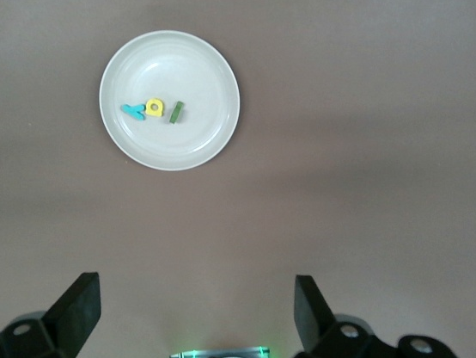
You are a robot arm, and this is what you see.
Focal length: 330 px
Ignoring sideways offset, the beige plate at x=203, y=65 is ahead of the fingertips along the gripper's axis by 0.334 meters.
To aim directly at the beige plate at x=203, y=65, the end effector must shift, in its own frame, up.
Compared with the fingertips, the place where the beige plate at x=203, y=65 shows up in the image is higher.
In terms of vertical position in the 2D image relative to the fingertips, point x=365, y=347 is further down.
